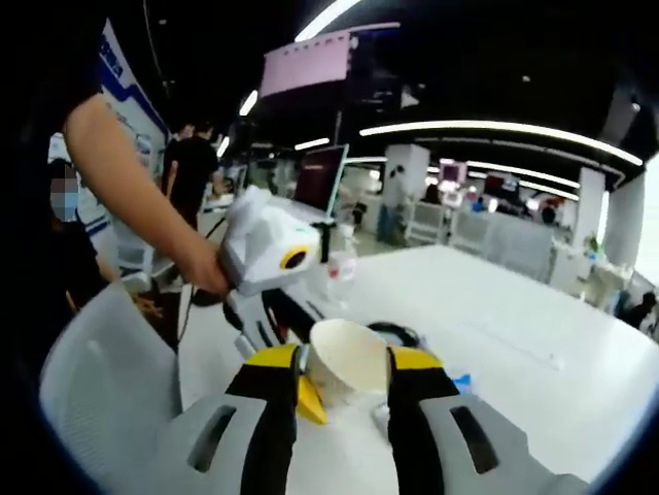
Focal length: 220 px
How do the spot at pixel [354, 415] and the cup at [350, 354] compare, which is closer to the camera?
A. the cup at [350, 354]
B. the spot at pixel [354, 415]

A

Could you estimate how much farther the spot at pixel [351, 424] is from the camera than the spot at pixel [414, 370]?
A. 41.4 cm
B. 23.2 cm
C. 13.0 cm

C

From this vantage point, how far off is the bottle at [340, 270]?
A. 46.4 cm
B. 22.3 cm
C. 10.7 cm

A

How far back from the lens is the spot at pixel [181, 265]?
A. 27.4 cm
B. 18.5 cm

B

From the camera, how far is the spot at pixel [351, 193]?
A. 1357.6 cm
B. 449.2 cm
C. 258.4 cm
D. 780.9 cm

B

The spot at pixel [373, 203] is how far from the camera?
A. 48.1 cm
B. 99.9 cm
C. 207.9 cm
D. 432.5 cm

D

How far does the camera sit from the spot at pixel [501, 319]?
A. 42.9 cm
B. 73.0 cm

A

